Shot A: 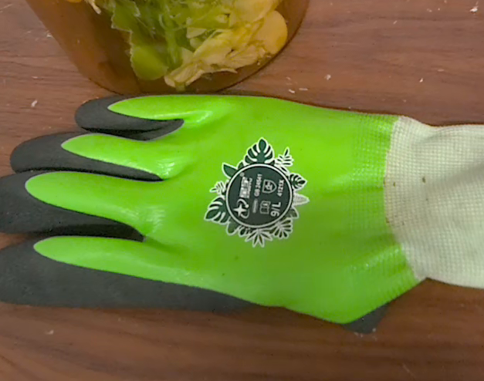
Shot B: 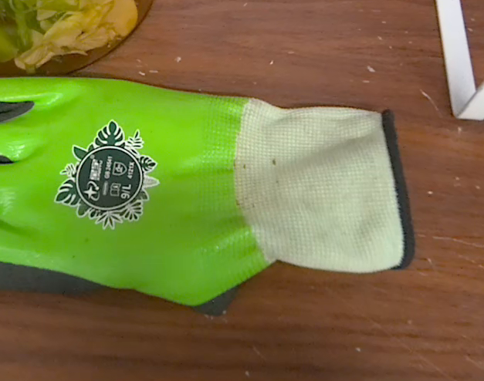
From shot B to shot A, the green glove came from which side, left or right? left
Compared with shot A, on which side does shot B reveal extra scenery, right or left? right
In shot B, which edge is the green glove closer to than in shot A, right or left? left
